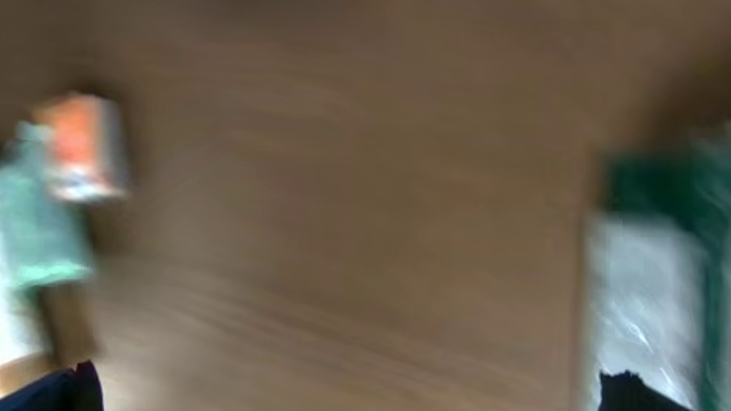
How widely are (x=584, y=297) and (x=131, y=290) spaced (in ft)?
1.047

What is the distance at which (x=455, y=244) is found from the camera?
1.017 feet

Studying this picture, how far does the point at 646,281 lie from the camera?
0.282 m

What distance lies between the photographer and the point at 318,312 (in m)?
0.336

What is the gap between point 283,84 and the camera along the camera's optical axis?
0.336 m

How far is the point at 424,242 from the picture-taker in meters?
0.315

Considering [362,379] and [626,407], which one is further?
[362,379]

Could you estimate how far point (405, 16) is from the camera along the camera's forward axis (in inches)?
12.27

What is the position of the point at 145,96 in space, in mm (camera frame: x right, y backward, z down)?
(-164, -367, -81)

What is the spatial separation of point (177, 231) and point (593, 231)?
277 millimetres

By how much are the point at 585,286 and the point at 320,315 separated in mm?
164

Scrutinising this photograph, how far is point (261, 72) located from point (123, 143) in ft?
0.416

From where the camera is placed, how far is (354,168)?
1.067ft

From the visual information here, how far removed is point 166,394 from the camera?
37.5cm

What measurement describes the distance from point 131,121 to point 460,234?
25.6 centimetres

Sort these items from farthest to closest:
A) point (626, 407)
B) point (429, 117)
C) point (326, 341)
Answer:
point (326, 341) > point (429, 117) > point (626, 407)

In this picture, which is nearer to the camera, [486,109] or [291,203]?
[486,109]

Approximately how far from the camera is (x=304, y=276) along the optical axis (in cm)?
33.8

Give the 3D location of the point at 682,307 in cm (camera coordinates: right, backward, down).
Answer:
(17.0, -27.7, 5.5)

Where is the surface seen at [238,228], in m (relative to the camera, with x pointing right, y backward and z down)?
(-0.090, -0.351, 0.016)

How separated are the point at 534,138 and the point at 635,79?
0.059 metres

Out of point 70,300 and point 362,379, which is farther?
point 70,300

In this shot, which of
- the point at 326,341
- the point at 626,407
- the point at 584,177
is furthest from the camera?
the point at 326,341
